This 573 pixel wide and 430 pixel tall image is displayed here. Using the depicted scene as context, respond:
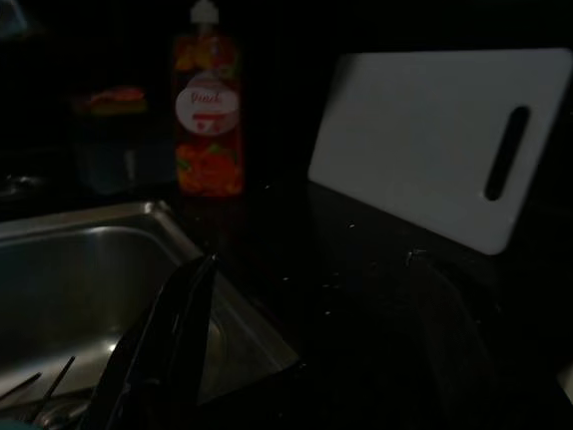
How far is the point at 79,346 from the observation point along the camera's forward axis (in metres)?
0.556

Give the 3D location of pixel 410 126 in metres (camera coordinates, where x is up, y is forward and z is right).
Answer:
(0.108, 0.486, 0.150)

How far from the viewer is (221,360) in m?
0.310

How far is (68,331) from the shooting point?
0.547 m

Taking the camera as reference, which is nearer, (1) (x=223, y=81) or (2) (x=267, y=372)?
(2) (x=267, y=372)

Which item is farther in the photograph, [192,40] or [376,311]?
[192,40]

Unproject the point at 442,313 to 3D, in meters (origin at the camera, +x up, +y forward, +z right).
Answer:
(-0.022, 0.092, 0.035)

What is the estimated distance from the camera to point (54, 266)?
0.512 meters

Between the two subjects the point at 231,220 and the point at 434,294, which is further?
the point at 231,220

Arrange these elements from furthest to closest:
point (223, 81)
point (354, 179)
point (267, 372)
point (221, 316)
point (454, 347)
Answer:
point (354, 179) > point (223, 81) > point (221, 316) > point (267, 372) > point (454, 347)

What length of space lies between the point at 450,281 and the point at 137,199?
1.765 ft

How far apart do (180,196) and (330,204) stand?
20.6cm

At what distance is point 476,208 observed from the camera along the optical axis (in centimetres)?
41.7

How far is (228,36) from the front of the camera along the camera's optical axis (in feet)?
1.558

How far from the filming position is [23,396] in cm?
51.0

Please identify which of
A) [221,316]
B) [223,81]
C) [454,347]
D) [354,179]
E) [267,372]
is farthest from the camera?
[354,179]

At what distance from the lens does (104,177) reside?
1.797 ft

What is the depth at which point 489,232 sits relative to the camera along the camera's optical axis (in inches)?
15.96

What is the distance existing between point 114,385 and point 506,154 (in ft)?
1.389

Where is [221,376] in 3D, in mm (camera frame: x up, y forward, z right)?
(-118, 297, -48)

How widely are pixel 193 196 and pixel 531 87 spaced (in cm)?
40.7

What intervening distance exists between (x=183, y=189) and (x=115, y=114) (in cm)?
12.9

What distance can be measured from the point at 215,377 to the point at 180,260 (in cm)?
17.2
